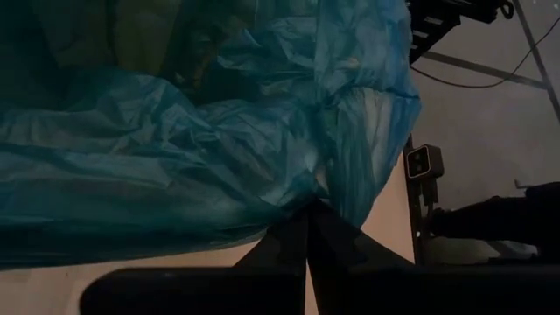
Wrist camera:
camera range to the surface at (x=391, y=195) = 0.43 m
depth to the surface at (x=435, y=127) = 1.59 m
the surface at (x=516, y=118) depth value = 1.81 m
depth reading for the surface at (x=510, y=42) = 2.13 m
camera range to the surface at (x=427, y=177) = 0.42 m
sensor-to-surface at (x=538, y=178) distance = 1.65 m
